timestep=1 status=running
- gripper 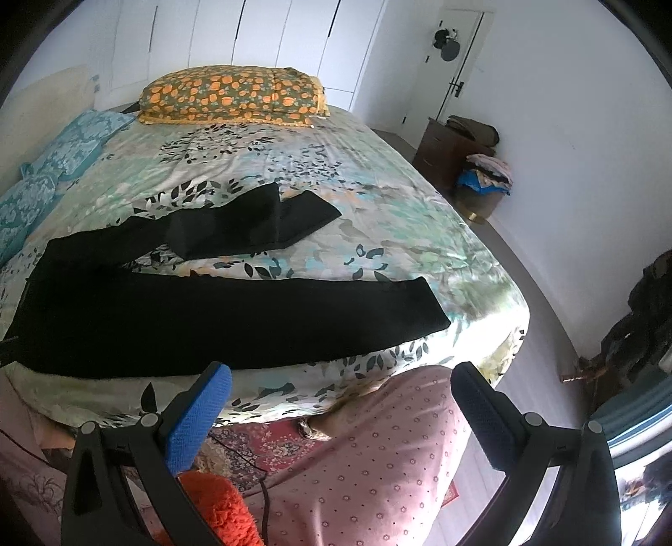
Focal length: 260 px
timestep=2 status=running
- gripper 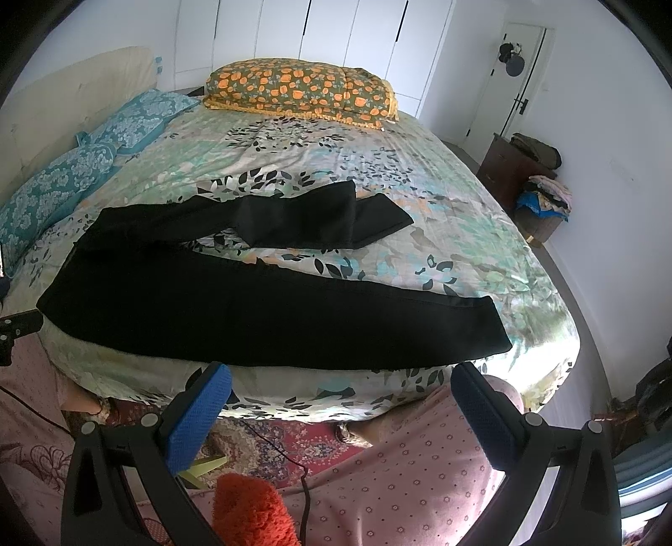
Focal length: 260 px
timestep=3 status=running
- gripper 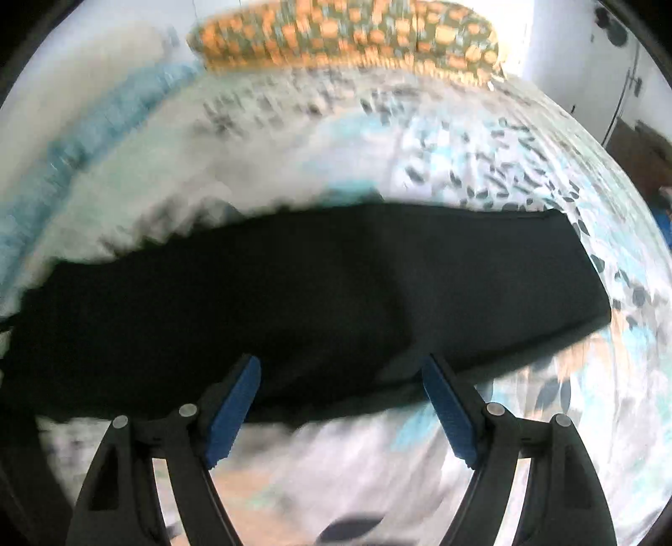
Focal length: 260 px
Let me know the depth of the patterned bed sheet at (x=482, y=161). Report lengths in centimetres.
Roughly 24.0 centimeters

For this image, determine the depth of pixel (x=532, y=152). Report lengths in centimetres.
Roughly 25.5 centimeters

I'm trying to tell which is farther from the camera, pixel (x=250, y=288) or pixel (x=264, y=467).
Pixel (x=250, y=288)

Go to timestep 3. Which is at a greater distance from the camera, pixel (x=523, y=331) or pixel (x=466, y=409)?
Pixel (x=523, y=331)

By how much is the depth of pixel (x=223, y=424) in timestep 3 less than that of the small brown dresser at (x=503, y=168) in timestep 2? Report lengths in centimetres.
148.5 centimeters

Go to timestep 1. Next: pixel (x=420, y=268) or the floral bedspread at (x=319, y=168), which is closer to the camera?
Pixel (x=420, y=268)

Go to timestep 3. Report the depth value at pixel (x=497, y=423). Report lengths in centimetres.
Roughly 6.1 centimeters

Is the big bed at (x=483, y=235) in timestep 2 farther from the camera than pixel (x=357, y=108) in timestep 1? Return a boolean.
False

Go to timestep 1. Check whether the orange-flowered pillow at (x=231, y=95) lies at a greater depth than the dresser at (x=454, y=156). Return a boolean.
False

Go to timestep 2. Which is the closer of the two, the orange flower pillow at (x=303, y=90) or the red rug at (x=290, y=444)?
The red rug

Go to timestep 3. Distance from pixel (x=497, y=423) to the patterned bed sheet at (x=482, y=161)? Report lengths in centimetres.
Roughly 28.7 centimeters

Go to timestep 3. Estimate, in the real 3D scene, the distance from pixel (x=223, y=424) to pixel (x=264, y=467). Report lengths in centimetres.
Roughly 7.8 centimeters

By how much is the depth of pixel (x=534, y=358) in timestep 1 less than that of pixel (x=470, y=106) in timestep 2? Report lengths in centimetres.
113.1 centimeters

